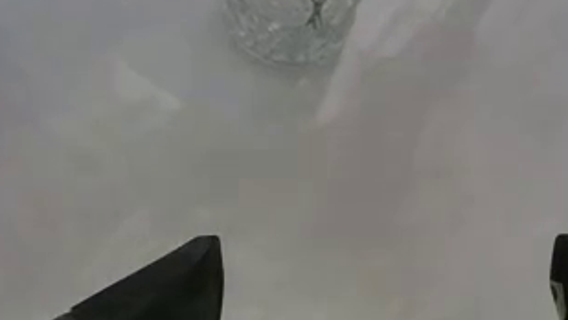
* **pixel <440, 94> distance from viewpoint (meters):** 0.32
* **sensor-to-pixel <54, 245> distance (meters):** 0.24
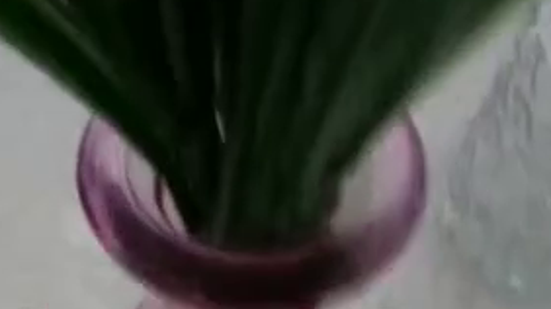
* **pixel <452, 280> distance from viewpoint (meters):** 0.24
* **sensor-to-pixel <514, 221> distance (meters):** 0.22
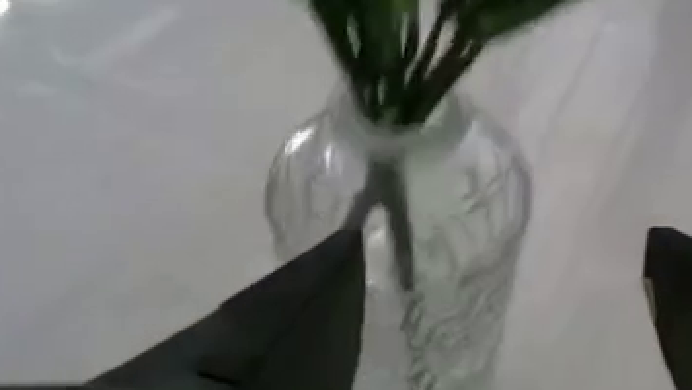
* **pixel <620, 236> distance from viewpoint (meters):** 0.26
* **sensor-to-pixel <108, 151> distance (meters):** 0.32
